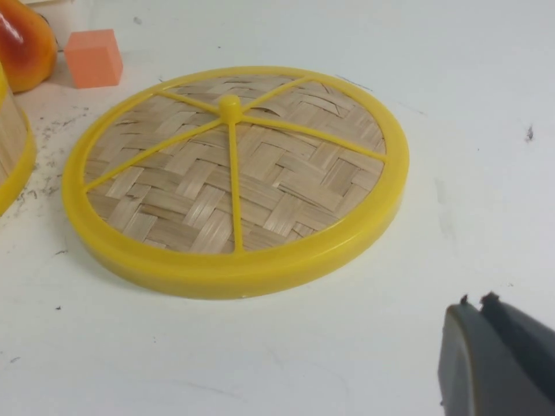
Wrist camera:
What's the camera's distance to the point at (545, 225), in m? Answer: Around 0.300 meters.
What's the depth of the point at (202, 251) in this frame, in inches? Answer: The point at (202, 251) sits about 10.9 inches away.
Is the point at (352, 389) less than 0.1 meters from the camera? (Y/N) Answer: N
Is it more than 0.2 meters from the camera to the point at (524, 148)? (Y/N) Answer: Y
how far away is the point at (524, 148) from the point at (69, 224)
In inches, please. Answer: ~11.8 inches
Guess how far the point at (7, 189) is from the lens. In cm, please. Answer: Looks like 34.5 centimeters.
